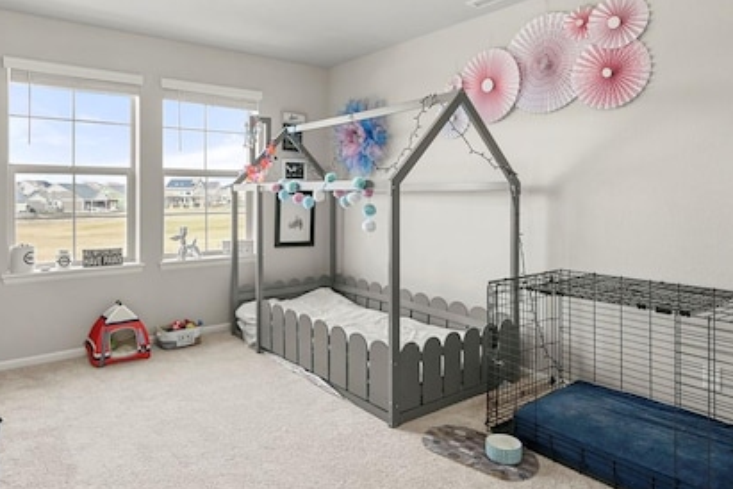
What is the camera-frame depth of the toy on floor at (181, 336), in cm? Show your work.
Edge pixels: (154, 338), (202, 330)
True size across the view ≈ 35.7 cm
Size in pixels = sqrt((202 - 154)^2 + (338 - 330)^2) = 49 px
Focal length ≈ 530 px
Distance from the camera = focal length * true size / size in pixels = 530 * 35.7 / 49 = 386.1 cm
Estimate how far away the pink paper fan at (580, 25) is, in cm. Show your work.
Edge pixels: (585, 5), (576, 41)
True size across the view ≈ 21.0 cm
Size in pixels = sqrt((585 - 576)^2 + (41 - 5)^2) = 37 px
Distance from the camera = focal length * true size / size in pixels = 530 * 21.0 / 37 = 300.8 cm
